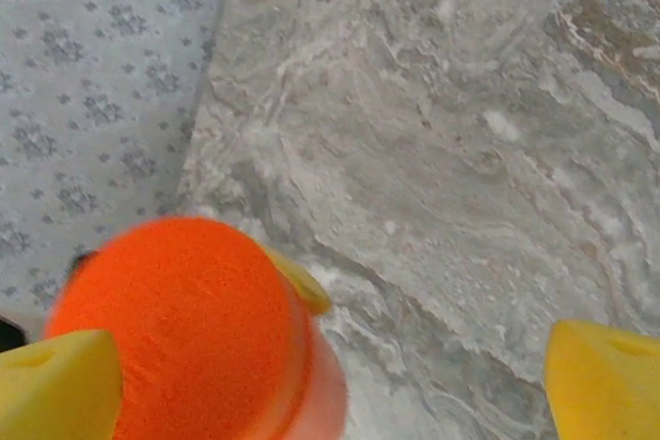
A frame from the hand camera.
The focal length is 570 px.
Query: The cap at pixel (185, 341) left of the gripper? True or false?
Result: True
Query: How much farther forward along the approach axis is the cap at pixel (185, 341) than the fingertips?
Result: 0.4 in
